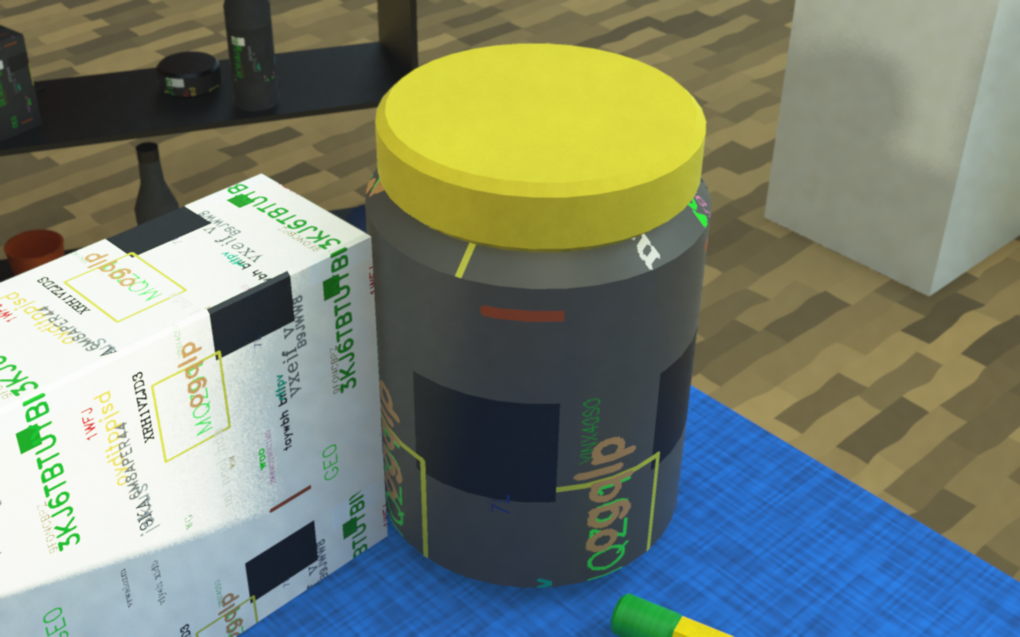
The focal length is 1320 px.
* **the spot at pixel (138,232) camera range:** 26.3 centimetres.
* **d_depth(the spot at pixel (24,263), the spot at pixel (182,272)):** 157.3 centimetres.
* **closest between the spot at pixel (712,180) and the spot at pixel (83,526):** The spot at pixel (83,526).
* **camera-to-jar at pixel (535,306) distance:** 24.9 centimetres.
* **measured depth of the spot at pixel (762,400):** 173.4 centimetres.
